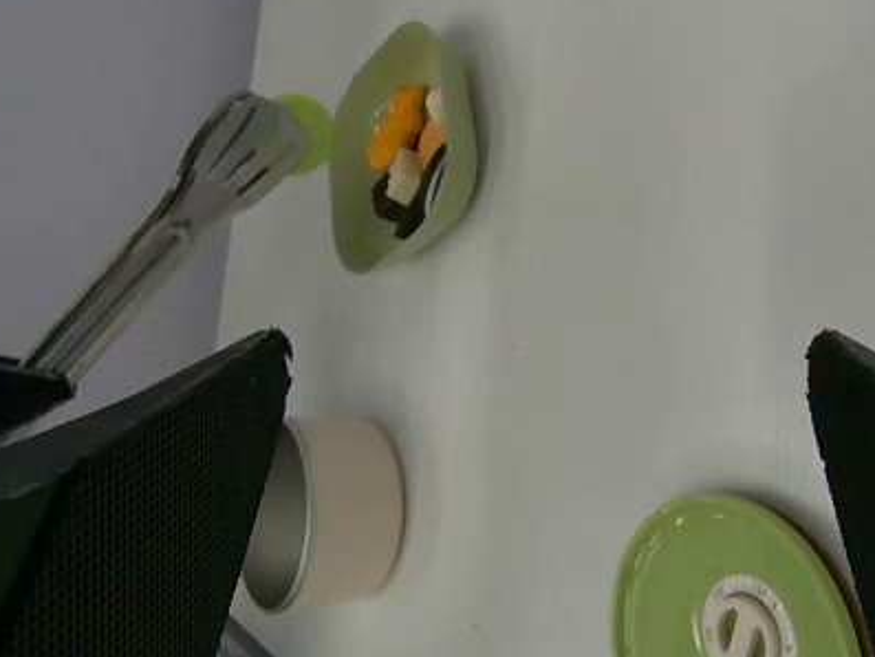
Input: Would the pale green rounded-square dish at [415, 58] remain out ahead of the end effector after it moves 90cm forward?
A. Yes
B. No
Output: B.
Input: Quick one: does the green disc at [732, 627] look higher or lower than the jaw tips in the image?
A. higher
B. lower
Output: B.
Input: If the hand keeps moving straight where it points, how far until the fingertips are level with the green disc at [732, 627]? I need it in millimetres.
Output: 11mm
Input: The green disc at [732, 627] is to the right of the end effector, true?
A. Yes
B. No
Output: A.
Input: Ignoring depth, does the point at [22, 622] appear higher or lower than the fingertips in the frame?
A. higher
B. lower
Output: B.
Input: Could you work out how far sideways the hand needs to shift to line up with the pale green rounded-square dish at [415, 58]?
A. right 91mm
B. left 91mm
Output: B.
